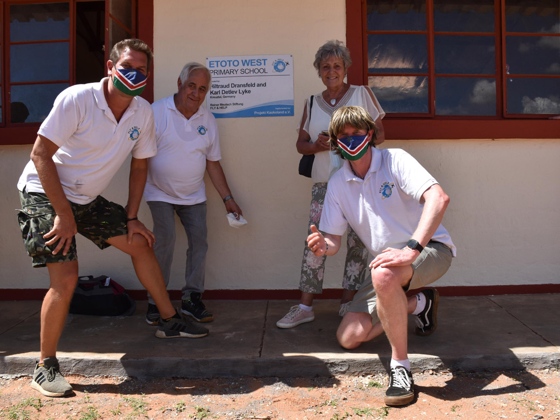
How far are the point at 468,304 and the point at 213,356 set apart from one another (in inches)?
90.0

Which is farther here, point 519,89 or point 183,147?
point 519,89

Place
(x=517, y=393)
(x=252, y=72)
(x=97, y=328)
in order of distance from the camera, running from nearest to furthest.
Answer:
(x=517, y=393) < (x=97, y=328) < (x=252, y=72)

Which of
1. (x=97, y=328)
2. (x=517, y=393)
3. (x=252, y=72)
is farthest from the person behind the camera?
(x=252, y=72)

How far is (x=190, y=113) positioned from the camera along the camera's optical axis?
3.86 meters

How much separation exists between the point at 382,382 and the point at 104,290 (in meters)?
2.38

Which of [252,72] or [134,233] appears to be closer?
[134,233]

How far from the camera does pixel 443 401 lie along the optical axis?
2.66 meters

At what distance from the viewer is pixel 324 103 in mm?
3690

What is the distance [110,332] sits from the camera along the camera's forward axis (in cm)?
355

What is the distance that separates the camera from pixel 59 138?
8.98ft

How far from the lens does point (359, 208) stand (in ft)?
10.1

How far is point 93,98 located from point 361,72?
2362 mm

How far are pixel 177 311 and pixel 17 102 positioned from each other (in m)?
2.60

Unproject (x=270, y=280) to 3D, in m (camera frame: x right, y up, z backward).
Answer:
(-0.09, -0.65, -4.40)

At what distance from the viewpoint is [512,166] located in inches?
172

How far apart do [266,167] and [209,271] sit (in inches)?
42.9

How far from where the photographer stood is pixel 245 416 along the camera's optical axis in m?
2.55

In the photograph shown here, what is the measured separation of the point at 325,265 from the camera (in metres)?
4.37

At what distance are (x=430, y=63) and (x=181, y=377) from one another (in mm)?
3385

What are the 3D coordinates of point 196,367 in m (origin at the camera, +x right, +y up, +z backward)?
(-0.53, -0.99, -3.01)

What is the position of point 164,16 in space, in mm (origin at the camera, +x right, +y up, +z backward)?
(-1050, 1750, -4298)

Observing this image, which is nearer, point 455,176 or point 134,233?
point 134,233
